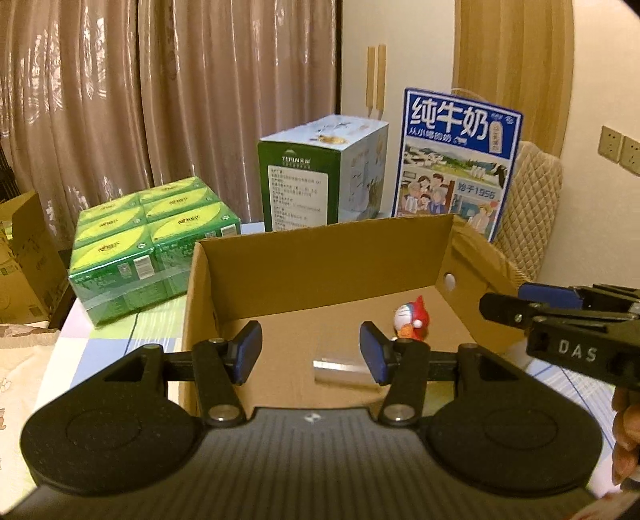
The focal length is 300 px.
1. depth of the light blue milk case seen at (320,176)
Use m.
0.38 m.
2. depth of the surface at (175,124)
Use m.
1.13 m.
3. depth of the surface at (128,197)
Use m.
0.50 m.
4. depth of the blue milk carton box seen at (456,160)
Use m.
0.49 m.
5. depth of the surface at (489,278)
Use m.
0.32 m.
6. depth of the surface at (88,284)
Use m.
0.31 m.
